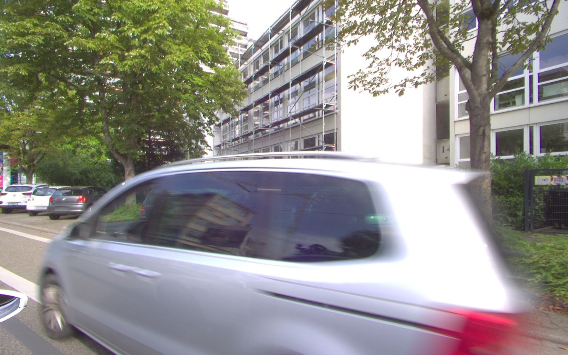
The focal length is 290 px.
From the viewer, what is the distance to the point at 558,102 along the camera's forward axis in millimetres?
12735

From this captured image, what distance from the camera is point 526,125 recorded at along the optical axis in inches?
540

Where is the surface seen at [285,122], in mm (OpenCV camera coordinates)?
(64, -3747, 18573)

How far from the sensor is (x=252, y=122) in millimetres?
23863

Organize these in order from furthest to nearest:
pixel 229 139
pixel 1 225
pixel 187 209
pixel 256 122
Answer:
1. pixel 229 139
2. pixel 256 122
3. pixel 1 225
4. pixel 187 209

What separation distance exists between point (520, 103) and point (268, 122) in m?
14.7

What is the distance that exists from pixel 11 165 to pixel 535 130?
3300 centimetres

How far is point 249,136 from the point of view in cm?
2383

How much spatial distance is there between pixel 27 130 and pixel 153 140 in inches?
296

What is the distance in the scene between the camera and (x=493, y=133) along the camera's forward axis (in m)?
6.06

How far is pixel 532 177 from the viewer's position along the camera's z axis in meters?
9.39

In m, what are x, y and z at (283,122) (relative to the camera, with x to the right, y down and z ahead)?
(-0.05, -3.74, 18.53)

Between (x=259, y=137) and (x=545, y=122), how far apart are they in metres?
16.8

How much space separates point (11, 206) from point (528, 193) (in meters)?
23.4

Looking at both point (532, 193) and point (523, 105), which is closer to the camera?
point (532, 193)

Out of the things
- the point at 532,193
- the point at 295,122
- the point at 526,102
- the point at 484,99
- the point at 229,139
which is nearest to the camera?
the point at 484,99

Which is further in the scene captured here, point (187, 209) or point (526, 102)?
point (526, 102)

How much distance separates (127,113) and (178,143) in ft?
21.9

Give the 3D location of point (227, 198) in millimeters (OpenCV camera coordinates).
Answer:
(-347, 95, 1775)

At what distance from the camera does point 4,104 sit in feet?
64.7

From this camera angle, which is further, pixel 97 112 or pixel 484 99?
pixel 97 112

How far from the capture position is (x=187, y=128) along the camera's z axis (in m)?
15.9

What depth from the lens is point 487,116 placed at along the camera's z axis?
589cm
